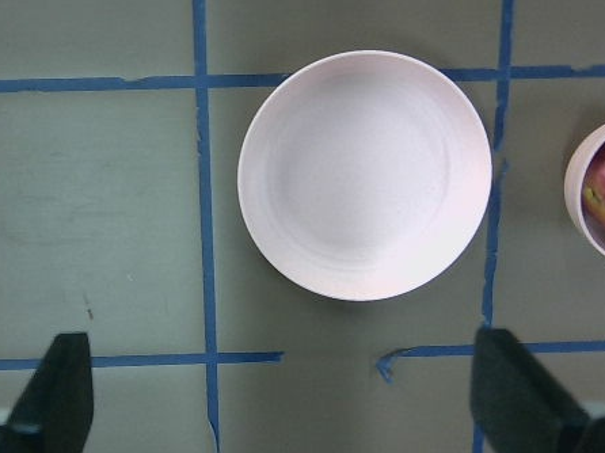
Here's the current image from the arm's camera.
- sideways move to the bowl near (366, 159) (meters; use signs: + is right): 0.086
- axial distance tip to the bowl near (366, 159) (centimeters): 35.6
